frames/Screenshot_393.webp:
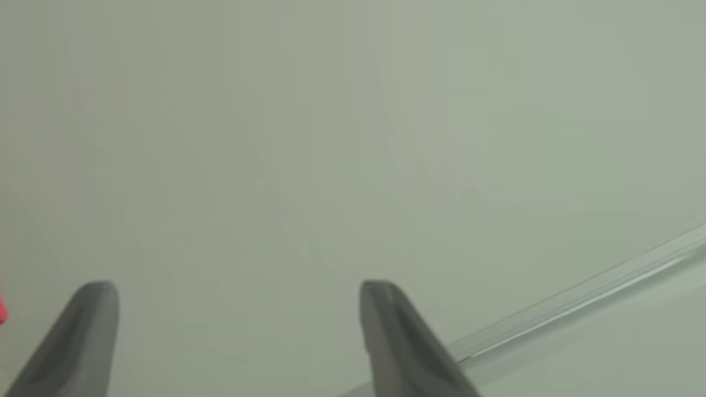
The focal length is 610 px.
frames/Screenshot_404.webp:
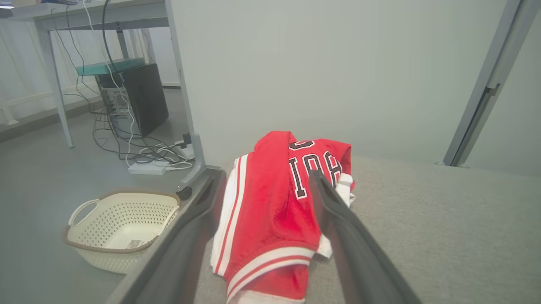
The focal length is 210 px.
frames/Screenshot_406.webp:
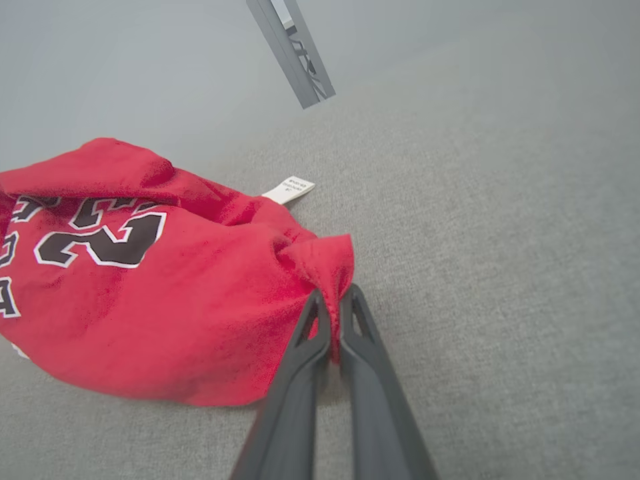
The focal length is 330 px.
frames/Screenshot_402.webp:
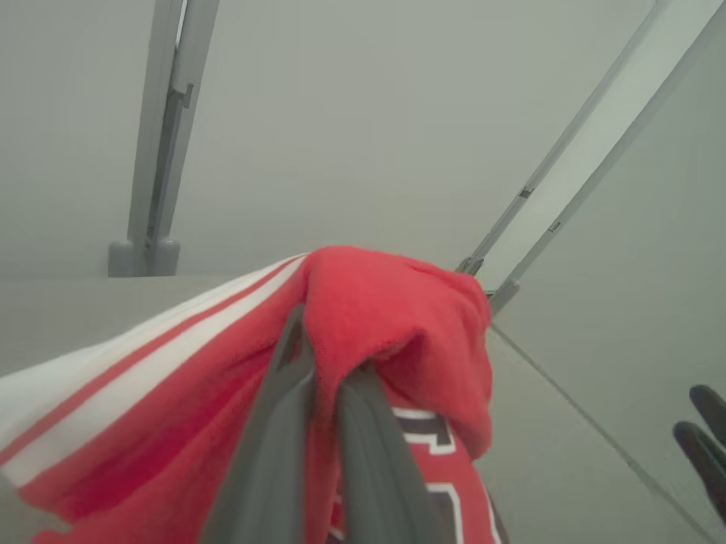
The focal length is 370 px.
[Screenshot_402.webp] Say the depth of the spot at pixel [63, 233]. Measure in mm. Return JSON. {"result_mm": 512}
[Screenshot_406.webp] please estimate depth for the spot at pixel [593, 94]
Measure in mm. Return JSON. {"result_mm": 186}
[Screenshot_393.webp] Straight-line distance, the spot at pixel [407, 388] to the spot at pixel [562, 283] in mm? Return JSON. {"result_mm": 783}
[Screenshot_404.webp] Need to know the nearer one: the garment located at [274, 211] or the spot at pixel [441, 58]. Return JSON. {"result": "garment located at [274, 211]"}
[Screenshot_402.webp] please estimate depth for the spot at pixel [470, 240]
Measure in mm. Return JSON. {"result_mm": 1180}
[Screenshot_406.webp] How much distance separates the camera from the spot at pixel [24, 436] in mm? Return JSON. {"result_mm": 200}
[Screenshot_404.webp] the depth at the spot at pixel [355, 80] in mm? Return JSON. {"result_mm": 644}
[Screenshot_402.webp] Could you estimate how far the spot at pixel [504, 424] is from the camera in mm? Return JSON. {"result_mm": 426}
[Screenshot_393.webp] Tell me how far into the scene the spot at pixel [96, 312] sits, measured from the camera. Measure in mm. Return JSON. {"result_mm": 91}
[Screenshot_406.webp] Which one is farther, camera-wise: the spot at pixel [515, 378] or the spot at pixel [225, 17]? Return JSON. {"result": "spot at pixel [225, 17]"}
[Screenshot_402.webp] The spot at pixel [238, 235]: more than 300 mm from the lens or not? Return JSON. {"result": true}
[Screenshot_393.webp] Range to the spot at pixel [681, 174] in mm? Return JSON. {"result_mm": 832}
